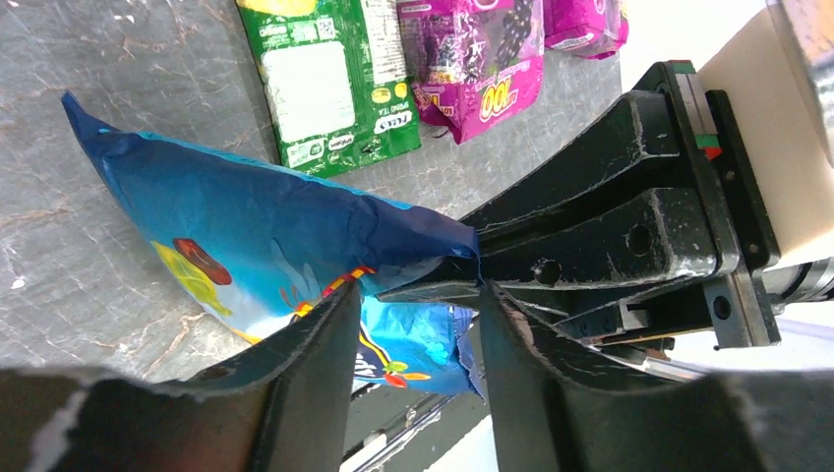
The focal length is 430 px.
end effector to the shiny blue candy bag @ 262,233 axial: 24 mm
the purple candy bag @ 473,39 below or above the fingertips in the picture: above
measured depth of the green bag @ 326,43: 286 mm
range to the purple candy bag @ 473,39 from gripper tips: 246 mm
